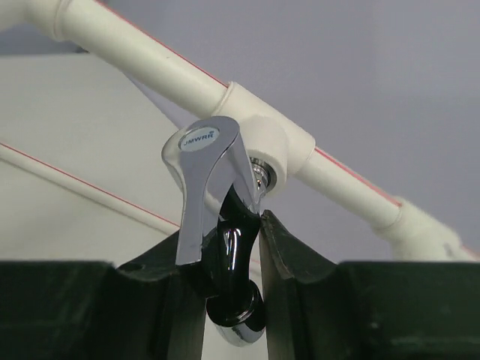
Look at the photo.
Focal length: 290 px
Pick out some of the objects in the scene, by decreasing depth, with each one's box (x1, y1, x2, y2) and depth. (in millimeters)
- white plastic pipe: [0, 143, 178, 236]; 449 mm
- white plastic pipe: [296, 148, 400, 228]; 185 mm
- white plastic pipe: [0, 0, 226, 118]; 142 mm

